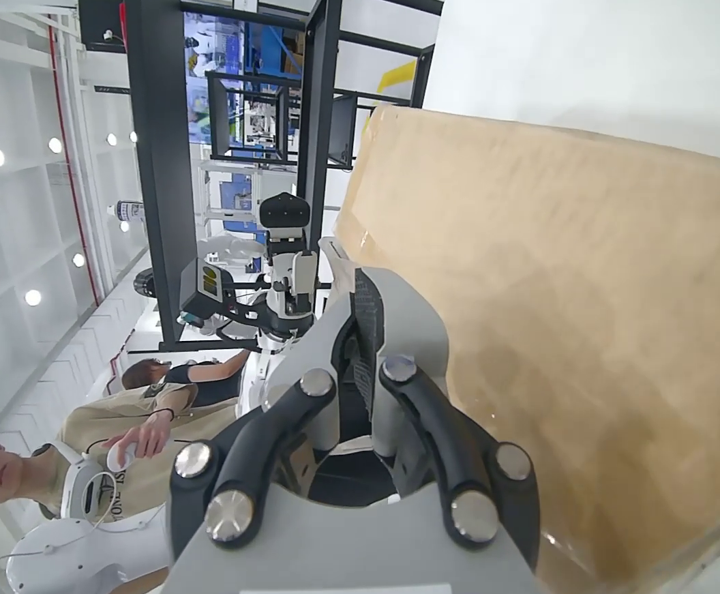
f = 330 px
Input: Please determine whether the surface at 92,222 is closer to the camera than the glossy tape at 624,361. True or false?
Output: false
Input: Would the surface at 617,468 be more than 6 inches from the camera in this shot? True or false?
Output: false
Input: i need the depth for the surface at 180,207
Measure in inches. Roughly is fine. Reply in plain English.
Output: From the viewpoint of this photo, the surface at 180,207 is 29 inches away.
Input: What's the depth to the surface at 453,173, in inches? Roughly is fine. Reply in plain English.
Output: In this image, the depth of the surface at 453,173 is roughly 6 inches.
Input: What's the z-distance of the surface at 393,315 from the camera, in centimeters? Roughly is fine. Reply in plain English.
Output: The surface at 393,315 appears at a camera distance of 10 centimeters.
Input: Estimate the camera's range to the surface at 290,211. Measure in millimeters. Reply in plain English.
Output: The surface at 290,211 lies at roughly 373 millimeters from the camera.
